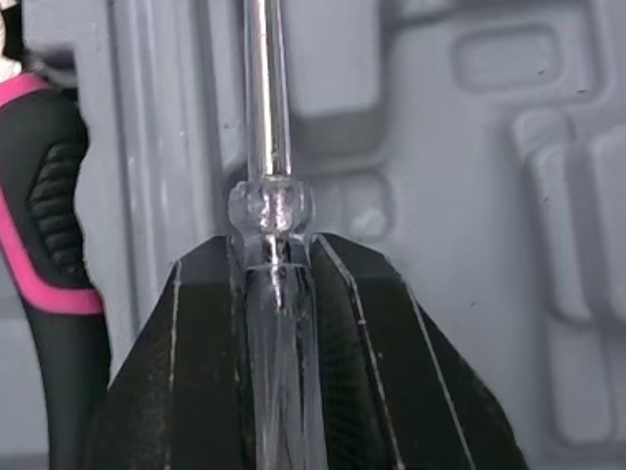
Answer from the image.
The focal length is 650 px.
Which is further into the scene, point 337,424 or point 542,42?
=> Point 542,42, it's more distant.
Looking at this photo, what's the depth of point 23,192? Round it.
=> Approximately 11 cm.
How far off is point 357,358 from whoever took this picture? Round it.
=> Approximately 7 cm.
From the camera, how far is point 103,408? Round it.
=> Depth: 6 cm.
Can you tell how far point 45,455 is from the camera? Round it.
=> 12 cm or so.
